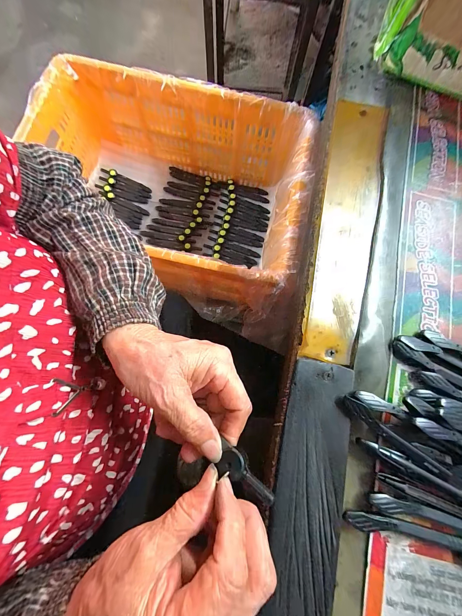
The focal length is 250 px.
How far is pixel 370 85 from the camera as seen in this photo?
29.6 centimetres

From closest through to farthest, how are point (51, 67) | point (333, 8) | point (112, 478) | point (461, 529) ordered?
point (461, 529) → point (112, 478) → point (51, 67) → point (333, 8)

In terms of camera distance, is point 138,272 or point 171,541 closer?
point 171,541

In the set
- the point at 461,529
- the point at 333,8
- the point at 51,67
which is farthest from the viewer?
the point at 333,8

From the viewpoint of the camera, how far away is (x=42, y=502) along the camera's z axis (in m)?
0.181

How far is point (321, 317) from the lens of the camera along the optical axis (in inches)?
8.69

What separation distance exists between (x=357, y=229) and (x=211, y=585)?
0.279m

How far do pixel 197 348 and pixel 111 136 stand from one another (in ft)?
2.175

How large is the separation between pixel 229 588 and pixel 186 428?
0.078 metres

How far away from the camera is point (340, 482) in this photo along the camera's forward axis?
0.186m

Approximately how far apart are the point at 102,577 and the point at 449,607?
242 millimetres

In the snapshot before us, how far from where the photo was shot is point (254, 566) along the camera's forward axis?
13.6cm

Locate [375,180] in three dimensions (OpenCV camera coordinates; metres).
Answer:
(0.149, -0.131, 0.256)

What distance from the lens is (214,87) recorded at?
1.528ft

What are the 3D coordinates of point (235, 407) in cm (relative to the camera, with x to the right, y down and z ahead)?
(0.3, 7.2, 18.1)

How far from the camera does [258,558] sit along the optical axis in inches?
5.44

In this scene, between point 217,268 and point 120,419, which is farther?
point 217,268

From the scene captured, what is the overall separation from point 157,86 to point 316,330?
552 millimetres

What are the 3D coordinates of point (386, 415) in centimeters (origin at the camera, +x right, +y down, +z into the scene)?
(12.6, 8.7, 20.2)

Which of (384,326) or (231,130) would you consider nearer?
(384,326)

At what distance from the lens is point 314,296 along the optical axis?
222 mm

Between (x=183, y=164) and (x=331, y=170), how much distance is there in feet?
1.628

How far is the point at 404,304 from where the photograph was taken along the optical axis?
228mm
